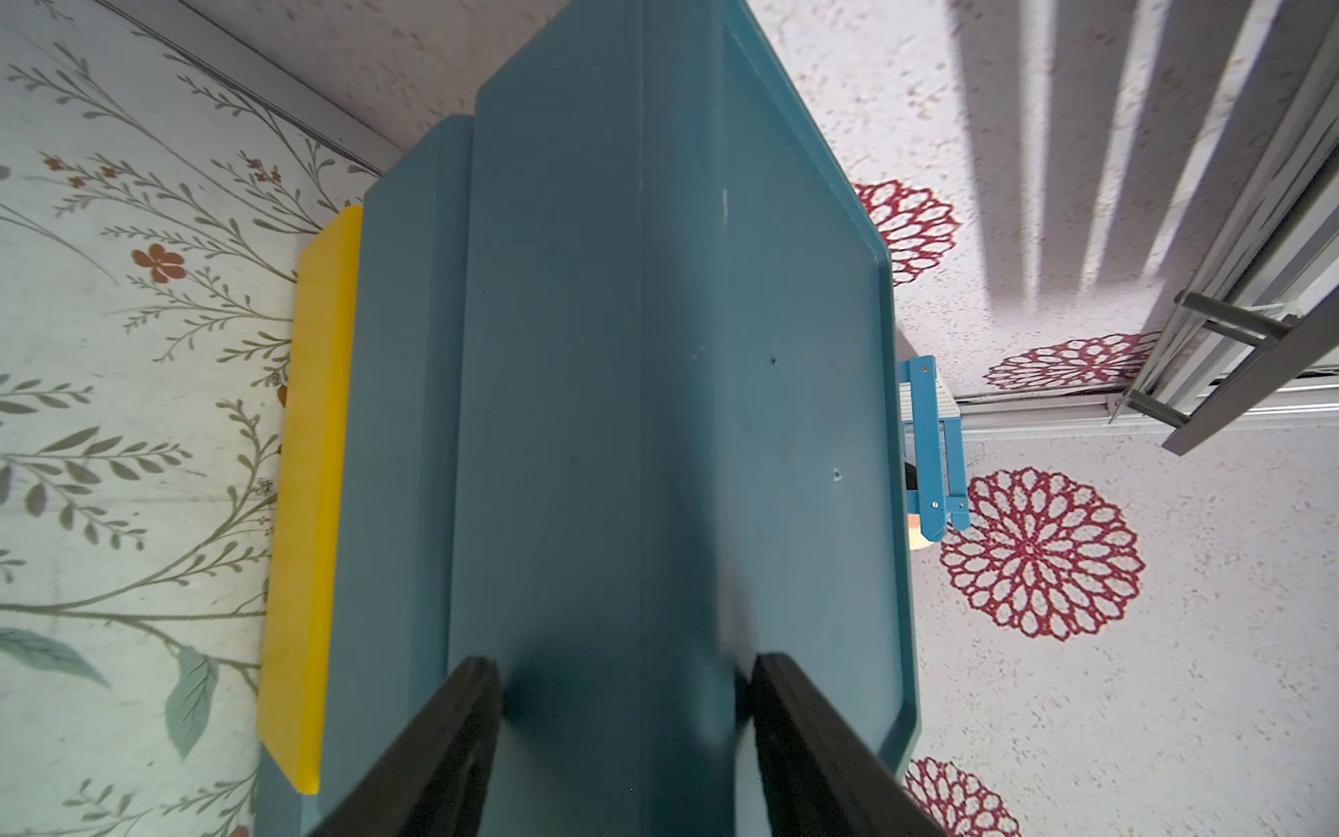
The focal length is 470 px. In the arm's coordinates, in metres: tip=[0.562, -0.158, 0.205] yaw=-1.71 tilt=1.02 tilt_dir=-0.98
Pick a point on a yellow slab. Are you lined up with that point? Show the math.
Yellow slab: pixel (311, 507)
Where the gripper would land, going straight down: (637, 678)
Offset right in the picture ≈ -0.021 m
Offset up in the picture ≈ 0.029 m
Picture right, in the arm's axes = (cos(yaw), sin(yaw)) = (cos(-1.71), sin(-1.71)) = (-0.139, -0.990)
Picture up, in the arm's axes = (-sin(yaw), cos(yaw)) = (0.990, -0.139)
Move = offset right × picture right + offset up × picture up = -0.021 × (-0.139, -0.990) + 0.029 × (0.990, -0.139) = (0.032, 0.017) m
Target = tip + move = (0.562, -0.158) + (0.032, 0.017) = (0.594, -0.141) m
Distance to move = √(0.032² + 0.017²) = 0.036 m
Lined up (within 0.02 m)? 0.036 ≥ 0.02, so no
